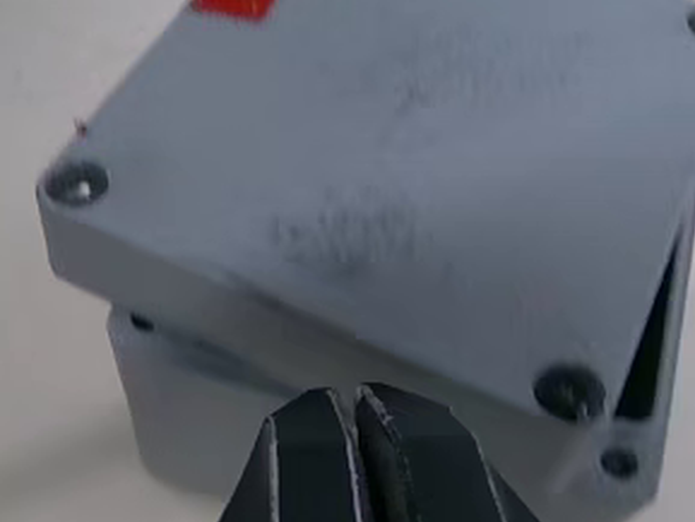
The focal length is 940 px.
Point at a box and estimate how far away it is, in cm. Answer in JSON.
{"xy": [592, 436], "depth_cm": 9.4}
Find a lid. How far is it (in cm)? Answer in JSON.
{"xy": [400, 162], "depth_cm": 11.0}
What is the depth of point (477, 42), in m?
0.122
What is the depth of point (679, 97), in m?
0.118
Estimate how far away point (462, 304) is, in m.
0.100
